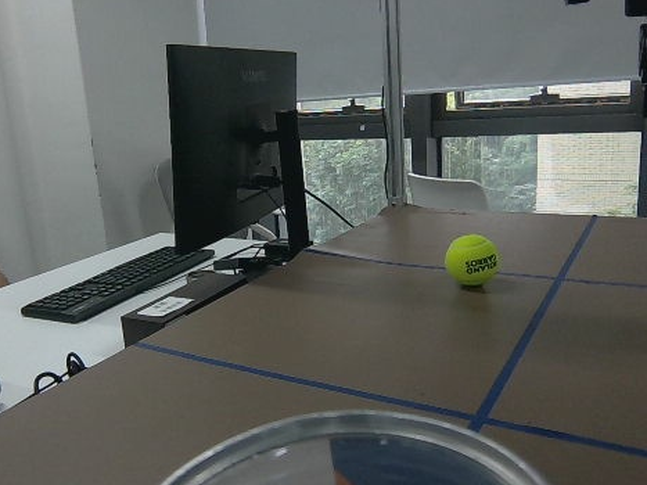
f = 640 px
point [402, 200] camera distance - 138 centimetres
point [539, 378] z distance from camera - 61 centimetres
depth of point [570, 385] - 60 centimetres
Distance (point [402, 200], point [539, 378]) - 80 centimetres
estimated depth of point [29, 173] - 214 centimetres
point [509, 283] depth estimate - 88 centimetres
point [78, 428] depth - 56 centimetres
point [570, 385] to point [509, 283] dist - 29 centimetres
